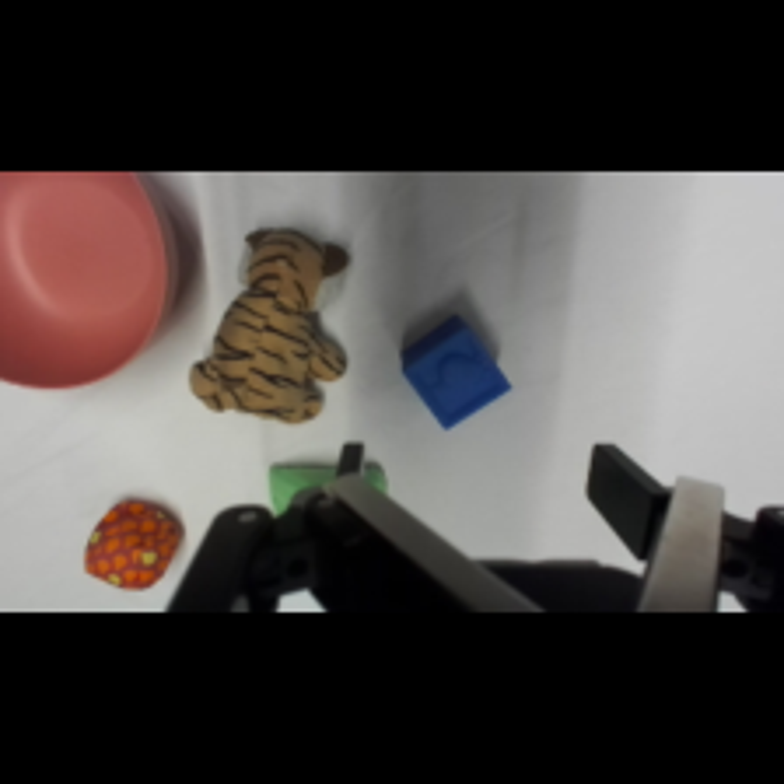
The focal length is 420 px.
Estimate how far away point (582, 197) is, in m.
0.306
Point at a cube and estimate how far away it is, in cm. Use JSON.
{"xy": [456, 369], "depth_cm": 28.9}
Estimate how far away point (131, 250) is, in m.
0.308
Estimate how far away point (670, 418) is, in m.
0.361
